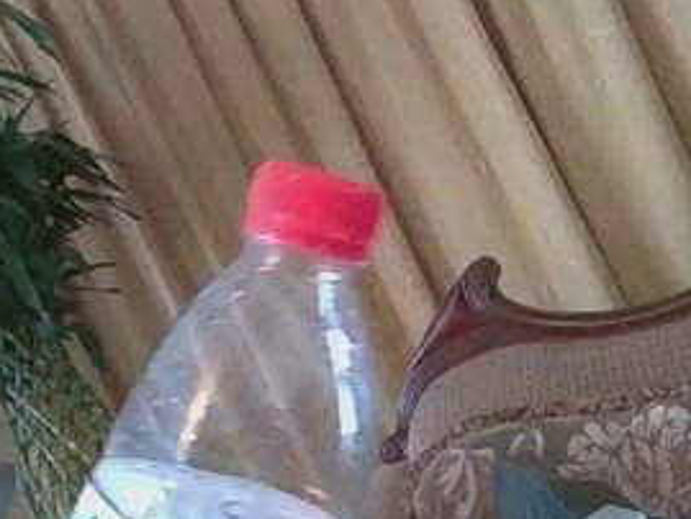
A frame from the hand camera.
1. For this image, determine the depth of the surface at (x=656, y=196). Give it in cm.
about 229.8 cm
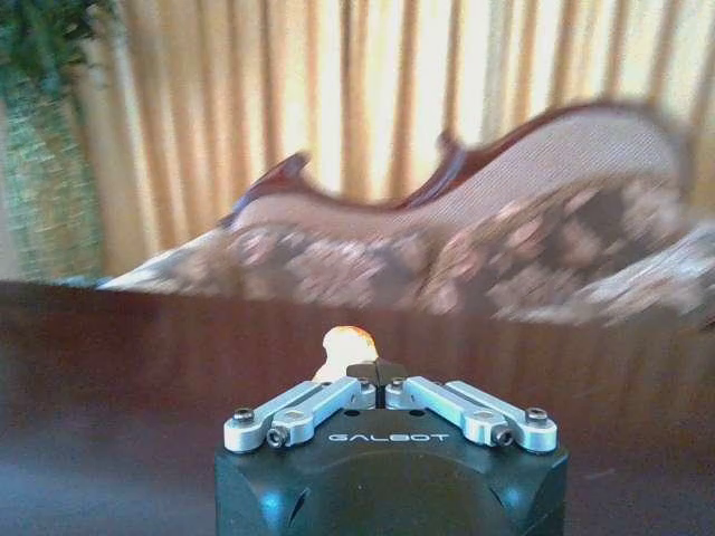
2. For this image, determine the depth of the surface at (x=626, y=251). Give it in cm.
about 127.3 cm
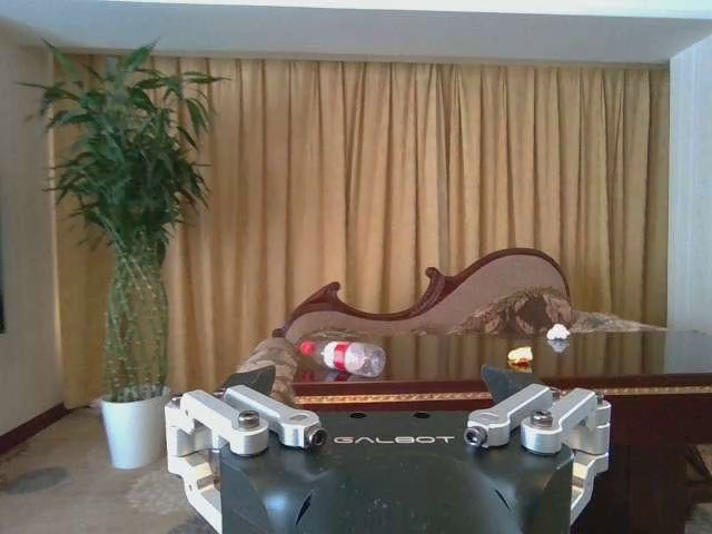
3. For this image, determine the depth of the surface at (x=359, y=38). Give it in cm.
about 252.9 cm
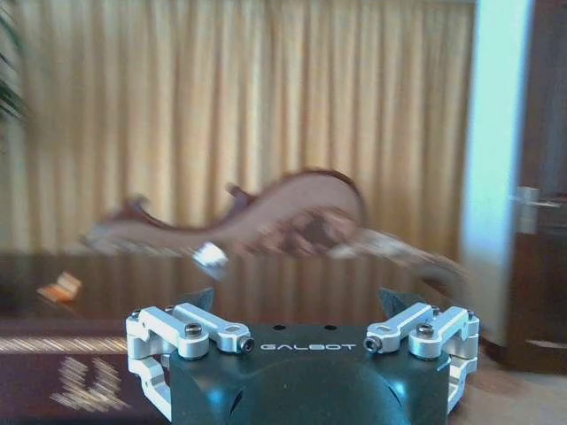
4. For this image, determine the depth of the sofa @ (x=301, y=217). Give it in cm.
about 187.9 cm
